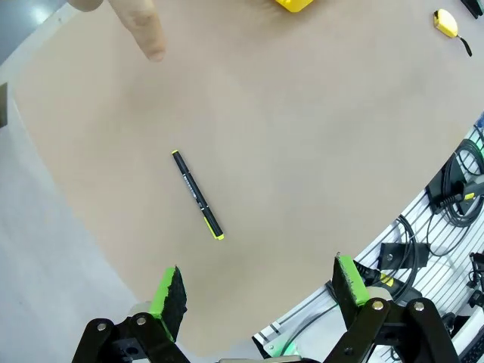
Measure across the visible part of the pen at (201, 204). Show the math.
Physical size ~ 13.5 cm
Endpoints: (172, 151), (221, 239)
Size in pixels = sqrt((221 - 172)**2 + (239 - 151)**2) = 101 px
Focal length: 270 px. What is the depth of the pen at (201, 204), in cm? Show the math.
Distance from the camera = focal length * physical size / size in pixels = 270 * 13.5 / 101 = 36.1 cm
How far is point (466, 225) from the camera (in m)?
0.546
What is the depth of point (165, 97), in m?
0.362
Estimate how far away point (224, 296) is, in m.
0.371
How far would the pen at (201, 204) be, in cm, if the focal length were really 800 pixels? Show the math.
Distance from the camera = focal length * physical size / size in pixels = 800 * 13.5 / 101 = 106.9 cm
